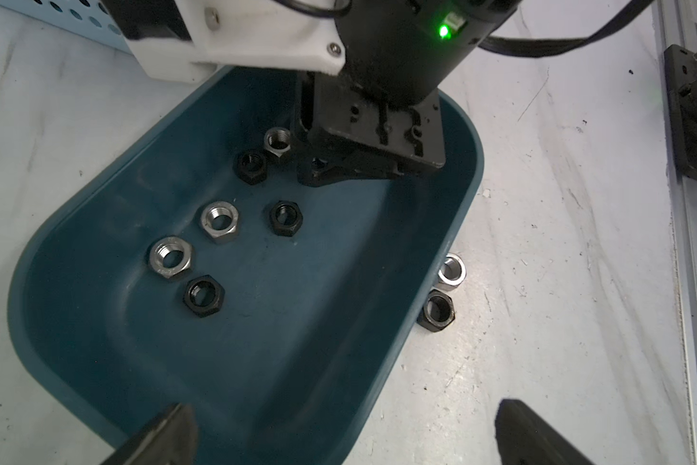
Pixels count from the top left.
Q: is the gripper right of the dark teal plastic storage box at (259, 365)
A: Yes
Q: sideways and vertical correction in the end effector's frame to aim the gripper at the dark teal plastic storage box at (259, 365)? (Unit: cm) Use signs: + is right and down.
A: [-4.3, 6.5]
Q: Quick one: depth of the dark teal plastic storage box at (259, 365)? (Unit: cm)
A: 19.0
